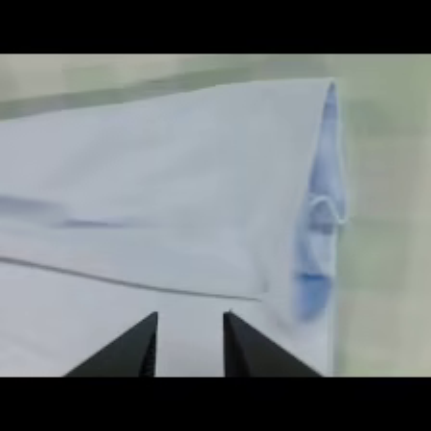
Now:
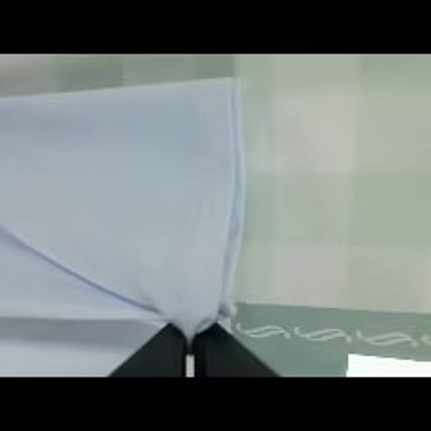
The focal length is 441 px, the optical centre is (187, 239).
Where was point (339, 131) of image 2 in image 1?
out of view
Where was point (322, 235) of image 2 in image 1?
out of view
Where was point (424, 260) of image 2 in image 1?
out of view
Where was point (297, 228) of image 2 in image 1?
out of view
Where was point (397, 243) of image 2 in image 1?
out of view
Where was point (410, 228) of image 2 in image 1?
out of view
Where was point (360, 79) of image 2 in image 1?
out of view
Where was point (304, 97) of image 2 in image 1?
out of view
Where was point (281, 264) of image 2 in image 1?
out of view
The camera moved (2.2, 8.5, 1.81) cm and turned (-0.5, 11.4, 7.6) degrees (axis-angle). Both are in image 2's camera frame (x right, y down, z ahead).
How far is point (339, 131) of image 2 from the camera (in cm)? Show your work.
Same point in image 1: out of view, so can't triangulate
Estimated depth ≈ 23.6 cm
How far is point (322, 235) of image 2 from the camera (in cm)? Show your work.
Same point in image 1: out of view, so can't triangulate
Estimated depth ≈ 25.9 cm
